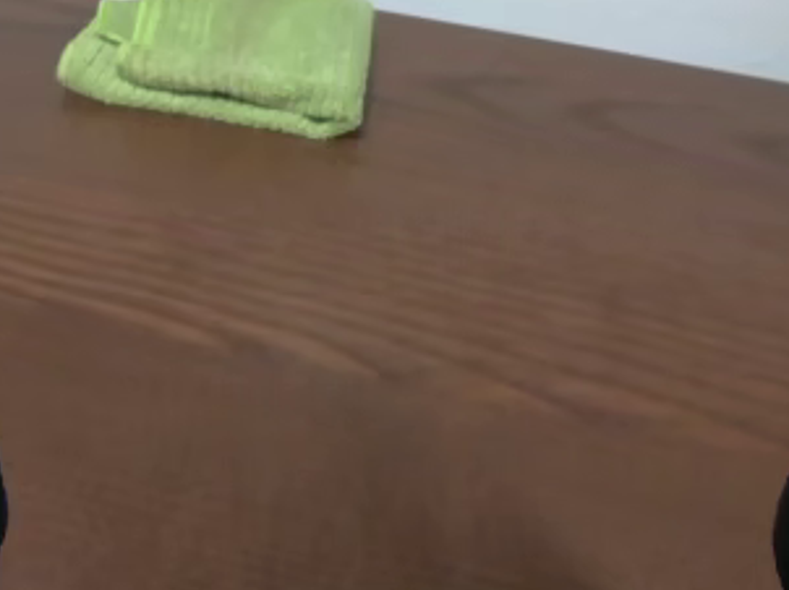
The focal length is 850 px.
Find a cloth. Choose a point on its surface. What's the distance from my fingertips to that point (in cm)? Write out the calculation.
Where the fingertips would meet: at (375, 481), depth ≈ 9.5 cm
Cloth: at (225, 45), depth ≈ 48.2 cm
Ahead = object depth - fingertip depth = 48.2 - 9.5 = 38.7 cm
Right of the fingertips ≈ -8.9 cm
Down from the fingertips ≈ -11.1 cm
Straight-line distance = √(ahead² + right² + down²) = √(38.7² + (-8.9)² + (-11.1)²) = 41.2 cm
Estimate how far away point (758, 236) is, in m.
0.44
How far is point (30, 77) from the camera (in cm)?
49.0
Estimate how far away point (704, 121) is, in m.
0.54
